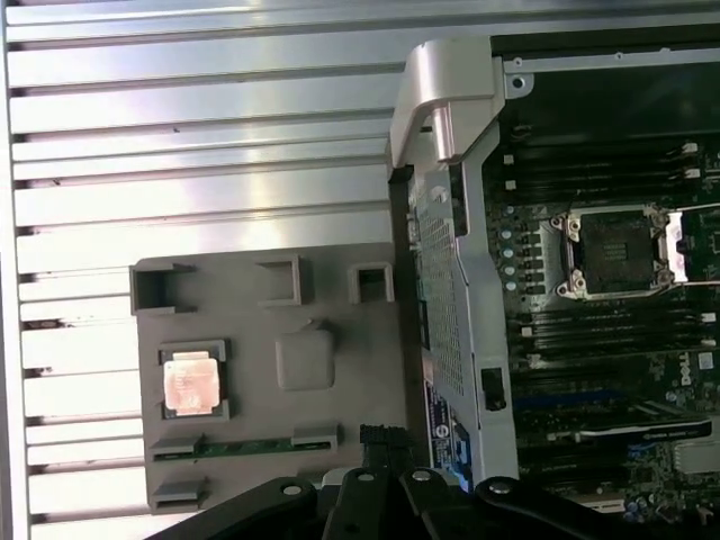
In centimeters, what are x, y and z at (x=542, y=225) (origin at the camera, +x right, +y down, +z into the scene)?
(14.9, -4.1, 36.2)

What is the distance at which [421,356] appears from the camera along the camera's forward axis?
1.175ft

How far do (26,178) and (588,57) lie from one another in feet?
1.40

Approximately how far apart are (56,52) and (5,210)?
0.14m

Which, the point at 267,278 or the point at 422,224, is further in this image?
the point at 267,278

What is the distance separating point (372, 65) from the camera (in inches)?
15.08

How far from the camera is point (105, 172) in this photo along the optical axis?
37.6 cm

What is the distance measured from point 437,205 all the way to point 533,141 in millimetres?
153

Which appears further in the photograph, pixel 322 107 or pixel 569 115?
pixel 322 107

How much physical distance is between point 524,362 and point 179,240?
30.2cm

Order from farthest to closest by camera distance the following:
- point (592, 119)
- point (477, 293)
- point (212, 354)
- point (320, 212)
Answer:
point (320, 212), point (212, 354), point (592, 119), point (477, 293)

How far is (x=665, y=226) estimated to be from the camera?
35.8 cm

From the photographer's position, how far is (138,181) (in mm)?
376

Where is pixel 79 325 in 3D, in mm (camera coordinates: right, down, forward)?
(-237, 42, 372)

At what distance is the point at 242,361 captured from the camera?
364mm

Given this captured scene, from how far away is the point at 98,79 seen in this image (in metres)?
0.38

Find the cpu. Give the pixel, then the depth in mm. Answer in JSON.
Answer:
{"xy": [192, 381], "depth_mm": 349}

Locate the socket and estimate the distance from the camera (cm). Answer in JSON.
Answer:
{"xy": [619, 251], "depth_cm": 36.1}

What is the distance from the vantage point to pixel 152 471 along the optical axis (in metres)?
0.36
